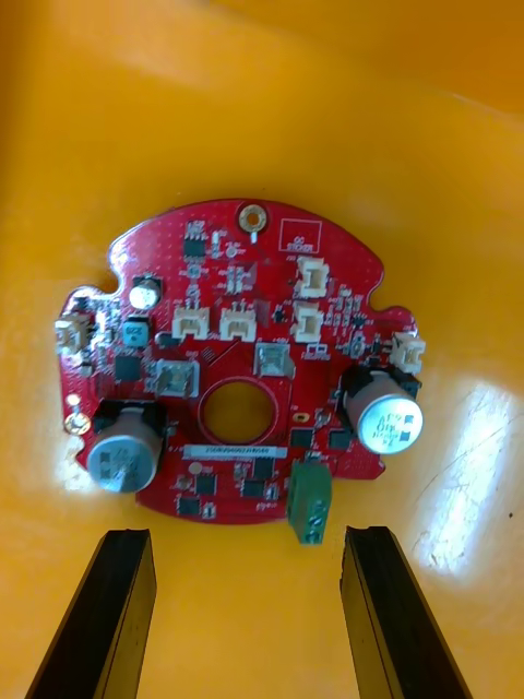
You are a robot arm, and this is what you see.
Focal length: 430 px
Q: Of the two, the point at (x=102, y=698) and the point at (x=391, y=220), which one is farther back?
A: The point at (x=391, y=220)
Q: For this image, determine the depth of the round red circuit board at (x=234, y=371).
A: Approximately 11.0 cm
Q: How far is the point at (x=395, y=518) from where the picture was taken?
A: Approximately 13.1 cm
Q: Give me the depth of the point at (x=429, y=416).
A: Approximately 12.6 cm
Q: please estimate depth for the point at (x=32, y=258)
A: Approximately 11.0 cm
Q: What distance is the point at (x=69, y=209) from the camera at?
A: Approximately 10.9 cm
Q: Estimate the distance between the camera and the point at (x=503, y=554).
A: Approximately 13.6 cm
